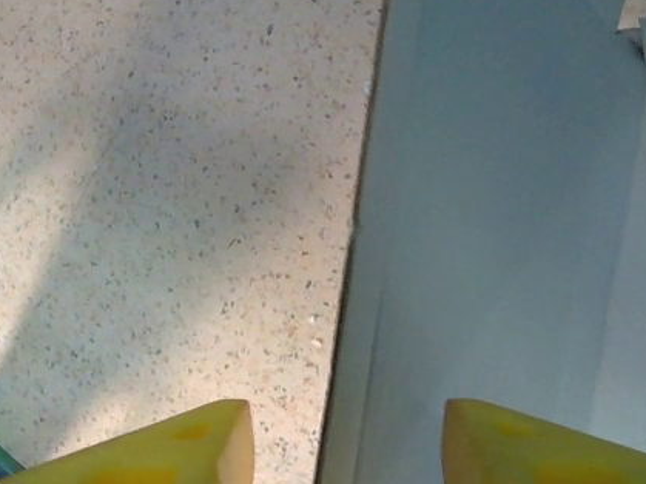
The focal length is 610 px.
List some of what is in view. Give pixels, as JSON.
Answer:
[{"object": "box", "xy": [508, 184]}]

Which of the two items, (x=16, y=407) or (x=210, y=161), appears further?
(x=16, y=407)

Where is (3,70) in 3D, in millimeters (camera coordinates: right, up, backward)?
(-210, 113, -394)

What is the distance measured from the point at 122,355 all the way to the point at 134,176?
0.101m

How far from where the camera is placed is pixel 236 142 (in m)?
0.302

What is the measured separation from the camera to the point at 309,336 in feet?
0.937

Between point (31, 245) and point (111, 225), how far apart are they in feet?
0.239

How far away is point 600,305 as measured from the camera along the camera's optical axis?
0.701 ft

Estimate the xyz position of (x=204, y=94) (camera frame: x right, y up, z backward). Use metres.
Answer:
(-0.062, 0.077, -0.312)

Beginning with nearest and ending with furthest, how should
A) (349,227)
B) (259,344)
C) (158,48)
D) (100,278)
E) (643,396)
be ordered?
(643,396)
(349,227)
(259,344)
(158,48)
(100,278)

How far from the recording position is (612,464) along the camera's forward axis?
0.232 ft

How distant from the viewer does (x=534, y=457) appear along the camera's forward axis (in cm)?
7.2

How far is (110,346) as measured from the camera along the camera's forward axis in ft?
1.152

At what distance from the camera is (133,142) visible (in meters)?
0.337

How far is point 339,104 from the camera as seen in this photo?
0.896 ft

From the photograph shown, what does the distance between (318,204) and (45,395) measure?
0.742 feet

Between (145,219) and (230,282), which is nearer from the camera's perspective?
(230,282)

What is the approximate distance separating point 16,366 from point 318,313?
0.228 m
